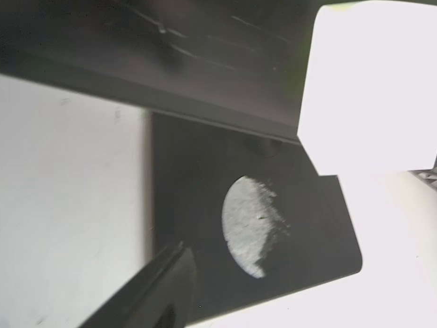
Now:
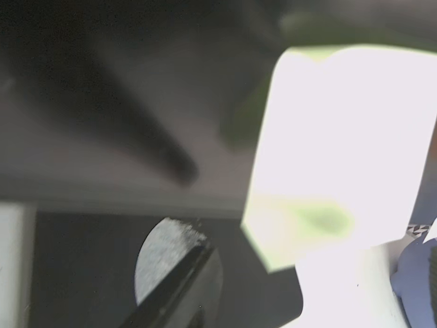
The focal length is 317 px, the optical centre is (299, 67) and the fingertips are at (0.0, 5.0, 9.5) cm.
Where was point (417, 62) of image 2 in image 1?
[434, 13]
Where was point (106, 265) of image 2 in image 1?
[201, 205]
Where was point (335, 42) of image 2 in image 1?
out of view
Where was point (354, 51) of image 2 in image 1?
[373, 3]
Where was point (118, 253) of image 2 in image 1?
[210, 193]
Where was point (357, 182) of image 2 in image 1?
[383, 117]
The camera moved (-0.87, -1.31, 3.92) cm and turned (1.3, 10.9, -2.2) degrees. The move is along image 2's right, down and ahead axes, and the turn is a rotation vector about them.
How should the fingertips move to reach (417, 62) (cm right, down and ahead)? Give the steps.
In image 1: (434, 13)
Lens distortion: small
Without the rotation = (434, 13) rotated by (-1.3, -10.9, 2.2) degrees = (369, 27)
Disparity in x = 369 - 417 = -48 px
Pixels from centre = 369 - 299 = 70 px
Depth = (focal length * move right - pixels from centre * move ahead) / disparity = (317 * (-0.87) - 70 * 3.92) / (-48) = (-275.79 - 274.4) / (-48) = -550.19 / (-48) = 11.5 cm
Right of the camera = (x - centre x) * depth / focal length = (417 - 299) * 11.5 / 317 = 4.3 cm
Down from the camera = (y - centre y) * depth / focal length = (62 - 67) * 11.5 / 317 = -0.2 cm
Offset = (right, down, depth) - fingertips = (4.3, -0.2, 11.5) - (0.0, 5.0, 9.5) = (4.3, -5.2, 2.0) cm
Between the fingers? no
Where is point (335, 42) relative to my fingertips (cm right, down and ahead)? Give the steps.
In image 1: out of view, so can't triangulate
Depth ≈ 8.6 cm
Right of the camera = (x - centre x) * depth / focal length = (335 - 299) * 8.6 / 317 = 1.0 cm
Down from the camera = (y - centre y) * depth / focal length = (42 - 67) * 8.6 / 317 = -0.7 cm
Offset = (right, down, depth) - fingertips = (1.0, -0.7, 8.6) - (0.0, 5.0, 9.5) = (1.0, -5.7, -0.9) cm
Between the fingers? no
